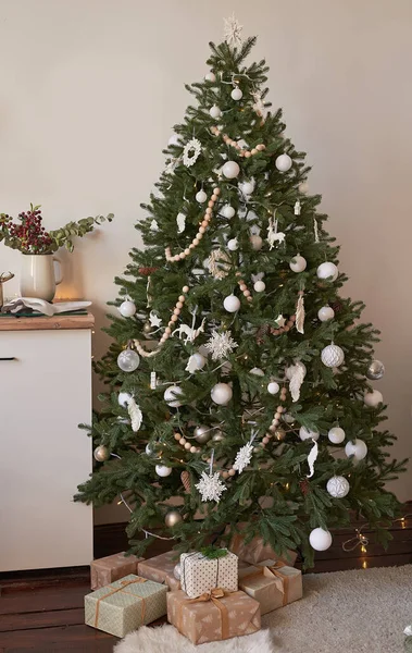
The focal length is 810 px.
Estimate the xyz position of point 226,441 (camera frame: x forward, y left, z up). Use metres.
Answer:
(2.67, -0.07, -0.38)

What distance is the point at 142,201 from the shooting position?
128 inches

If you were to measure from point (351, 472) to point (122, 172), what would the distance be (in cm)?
146

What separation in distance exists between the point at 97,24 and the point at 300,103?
874 mm

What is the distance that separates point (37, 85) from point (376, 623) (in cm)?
227

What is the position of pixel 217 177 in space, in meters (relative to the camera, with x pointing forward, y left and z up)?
(2.71, -0.04, 0.49)

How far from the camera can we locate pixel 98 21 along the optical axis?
316 centimetres

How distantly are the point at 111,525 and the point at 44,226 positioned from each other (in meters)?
1.23

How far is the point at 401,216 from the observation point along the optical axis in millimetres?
3521

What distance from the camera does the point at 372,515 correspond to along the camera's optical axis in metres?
2.78

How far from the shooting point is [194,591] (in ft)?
8.19

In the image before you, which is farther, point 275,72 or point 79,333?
point 275,72

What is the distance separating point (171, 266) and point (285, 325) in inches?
17.4

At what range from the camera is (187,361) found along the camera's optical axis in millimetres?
2693

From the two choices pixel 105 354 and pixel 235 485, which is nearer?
pixel 235 485

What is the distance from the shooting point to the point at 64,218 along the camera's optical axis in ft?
10.5

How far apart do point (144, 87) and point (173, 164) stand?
1.98ft

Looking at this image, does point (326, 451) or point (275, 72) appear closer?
point (326, 451)

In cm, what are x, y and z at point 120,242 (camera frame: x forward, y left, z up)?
(327, 34, 34)

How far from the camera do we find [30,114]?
10.3ft

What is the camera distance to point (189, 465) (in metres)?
2.73
